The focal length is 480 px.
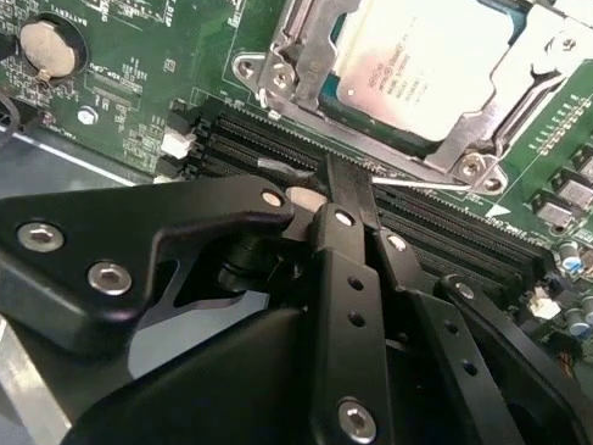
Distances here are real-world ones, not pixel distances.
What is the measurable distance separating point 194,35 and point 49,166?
0.264ft

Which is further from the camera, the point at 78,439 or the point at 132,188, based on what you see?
the point at 132,188

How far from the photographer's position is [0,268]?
6.5 centimetres

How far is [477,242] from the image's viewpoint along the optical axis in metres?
0.185

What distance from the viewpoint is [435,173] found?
0.558 ft

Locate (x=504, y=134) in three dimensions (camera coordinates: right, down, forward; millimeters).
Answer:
(66, -28, 149)

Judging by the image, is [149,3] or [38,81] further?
[38,81]

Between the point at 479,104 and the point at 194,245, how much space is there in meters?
0.100

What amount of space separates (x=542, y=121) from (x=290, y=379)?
0.409ft

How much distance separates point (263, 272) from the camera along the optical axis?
0.364 ft

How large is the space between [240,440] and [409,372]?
0.123 feet

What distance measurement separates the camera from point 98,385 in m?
0.066

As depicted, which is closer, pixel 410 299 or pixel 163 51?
pixel 410 299

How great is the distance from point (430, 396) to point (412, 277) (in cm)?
3.5

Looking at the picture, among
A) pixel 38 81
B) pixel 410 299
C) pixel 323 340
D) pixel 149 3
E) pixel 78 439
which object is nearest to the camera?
pixel 78 439

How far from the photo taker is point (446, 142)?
15.5 cm

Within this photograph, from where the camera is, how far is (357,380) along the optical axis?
0.069 meters

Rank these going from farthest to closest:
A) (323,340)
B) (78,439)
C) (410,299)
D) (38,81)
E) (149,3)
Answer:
1. (38,81)
2. (149,3)
3. (410,299)
4. (323,340)
5. (78,439)

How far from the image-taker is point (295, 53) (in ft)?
0.494

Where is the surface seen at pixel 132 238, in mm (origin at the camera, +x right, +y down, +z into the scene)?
(-27, 3, 79)

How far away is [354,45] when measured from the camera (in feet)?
0.464

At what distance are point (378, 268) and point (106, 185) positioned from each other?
0.126 meters

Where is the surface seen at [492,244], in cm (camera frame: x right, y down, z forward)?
(7.6, 0.8, 18.5)
